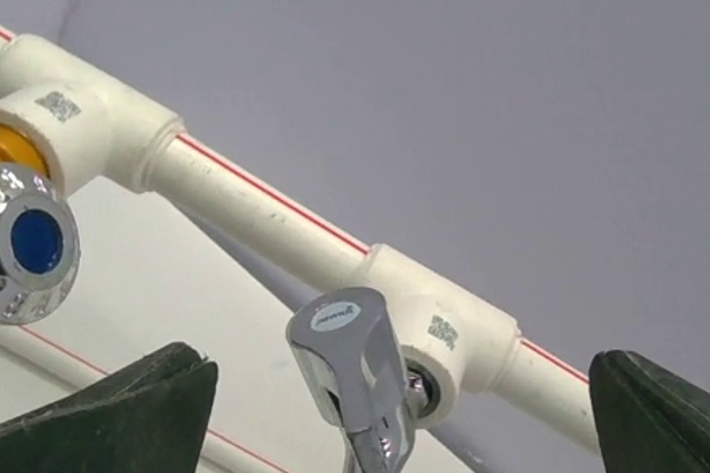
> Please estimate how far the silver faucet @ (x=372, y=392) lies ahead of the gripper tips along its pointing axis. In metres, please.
0.015 m from the fingertips.
